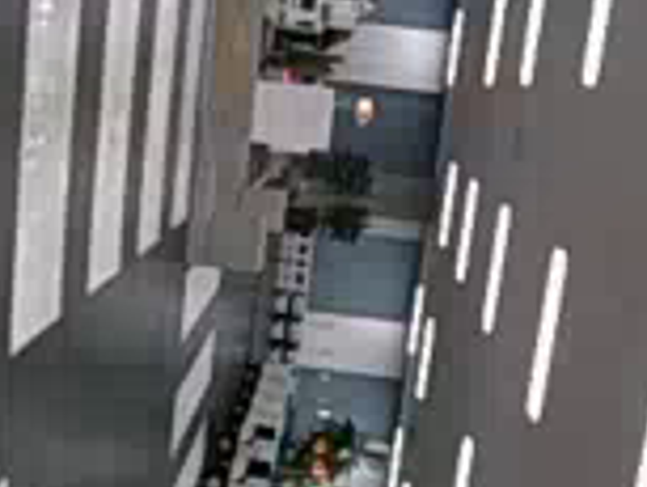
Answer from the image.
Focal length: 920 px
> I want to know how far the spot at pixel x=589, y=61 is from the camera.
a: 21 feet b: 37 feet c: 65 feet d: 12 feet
a: 21 feet
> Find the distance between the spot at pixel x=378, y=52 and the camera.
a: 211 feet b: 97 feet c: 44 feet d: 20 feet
c: 44 feet
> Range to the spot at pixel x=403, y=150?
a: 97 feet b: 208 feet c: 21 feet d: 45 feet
d: 45 feet
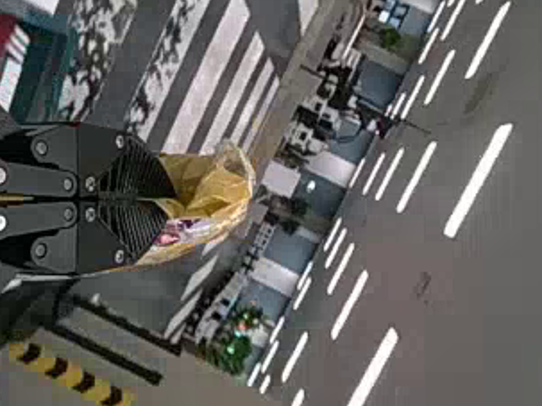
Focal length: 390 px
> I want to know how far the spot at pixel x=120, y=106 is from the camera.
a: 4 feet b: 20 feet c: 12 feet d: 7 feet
d: 7 feet
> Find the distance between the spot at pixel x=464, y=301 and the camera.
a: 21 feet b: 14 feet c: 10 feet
c: 10 feet
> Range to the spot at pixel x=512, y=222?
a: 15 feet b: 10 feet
b: 10 feet
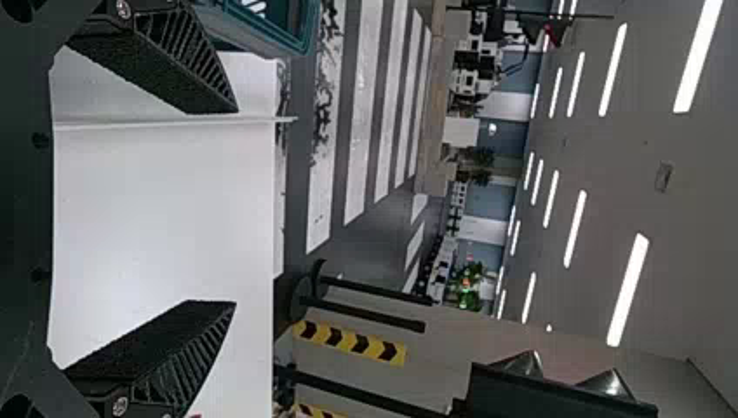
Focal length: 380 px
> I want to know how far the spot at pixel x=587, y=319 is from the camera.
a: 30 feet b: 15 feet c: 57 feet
b: 15 feet
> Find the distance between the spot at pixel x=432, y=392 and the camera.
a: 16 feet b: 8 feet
b: 8 feet
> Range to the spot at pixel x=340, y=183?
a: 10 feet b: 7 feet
a: 10 feet
